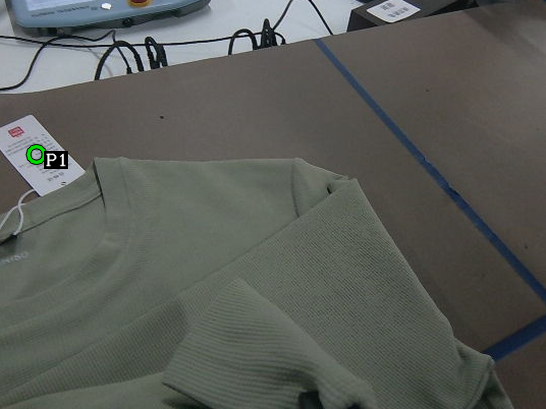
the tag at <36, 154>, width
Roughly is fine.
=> 0.04 metres
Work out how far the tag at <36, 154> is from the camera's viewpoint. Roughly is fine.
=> 0.41 metres
